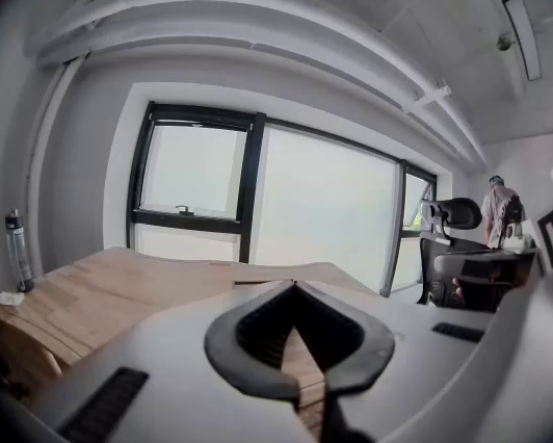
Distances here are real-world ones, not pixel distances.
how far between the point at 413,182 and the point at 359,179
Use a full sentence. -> The straight-line distance between the point at 413,182 and the point at 359,179 is 3.6ft.
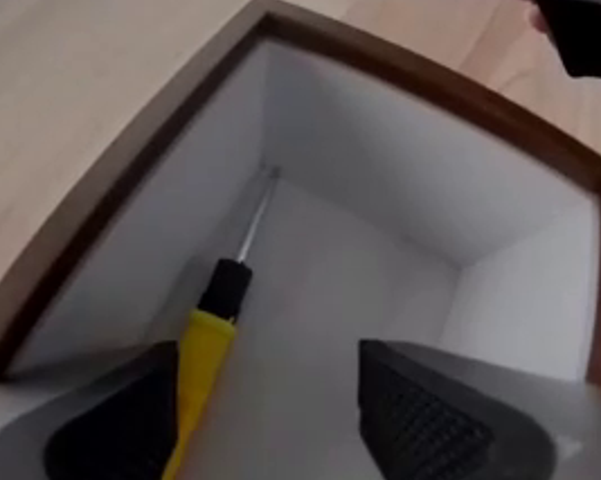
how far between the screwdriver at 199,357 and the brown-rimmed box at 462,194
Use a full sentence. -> The straight-line distance between the screwdriver at 199,357 and the brown-rimmed box at 462,194 is 0.4ft.
